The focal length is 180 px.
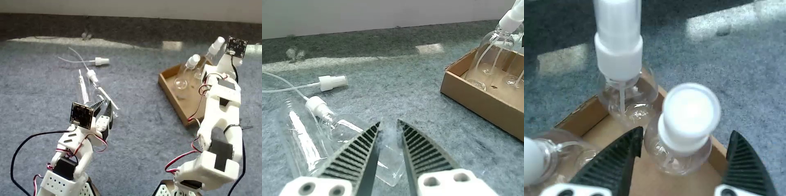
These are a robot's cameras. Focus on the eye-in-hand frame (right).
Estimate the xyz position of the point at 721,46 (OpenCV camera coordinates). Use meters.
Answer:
(0.078, -0.066, 0.236)

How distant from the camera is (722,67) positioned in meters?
0.225

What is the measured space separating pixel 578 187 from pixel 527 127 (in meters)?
0.170

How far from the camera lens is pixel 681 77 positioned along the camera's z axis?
0.221 meters

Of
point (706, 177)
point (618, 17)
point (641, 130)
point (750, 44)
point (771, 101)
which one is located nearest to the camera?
point (618, 17)

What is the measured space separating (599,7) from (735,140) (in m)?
0.099

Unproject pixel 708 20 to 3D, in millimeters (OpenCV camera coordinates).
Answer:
(66, -106, 251)

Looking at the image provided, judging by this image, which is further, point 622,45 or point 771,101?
point 771,101

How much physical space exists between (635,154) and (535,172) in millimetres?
50

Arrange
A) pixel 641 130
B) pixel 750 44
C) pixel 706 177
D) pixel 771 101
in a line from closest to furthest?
1. pixel 641 130
2. pixel 706 177
3. pixel 771 101
4. pixel 750 44

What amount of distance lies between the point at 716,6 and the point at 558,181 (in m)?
0.271

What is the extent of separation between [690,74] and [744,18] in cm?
11.5

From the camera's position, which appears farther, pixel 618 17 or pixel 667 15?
pixel 667 15

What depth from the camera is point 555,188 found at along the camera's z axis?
0.070m

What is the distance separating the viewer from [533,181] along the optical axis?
84mm

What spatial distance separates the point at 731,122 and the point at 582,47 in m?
0.201

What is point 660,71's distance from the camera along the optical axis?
0.223 m

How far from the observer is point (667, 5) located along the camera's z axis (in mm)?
260

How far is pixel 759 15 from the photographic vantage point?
0.829ft

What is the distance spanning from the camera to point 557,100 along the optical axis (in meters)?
0.211

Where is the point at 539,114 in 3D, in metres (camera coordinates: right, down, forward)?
(-0.133, 0.018, 0.205)

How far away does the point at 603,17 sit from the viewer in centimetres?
7.2

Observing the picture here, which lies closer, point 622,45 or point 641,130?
point 622,45
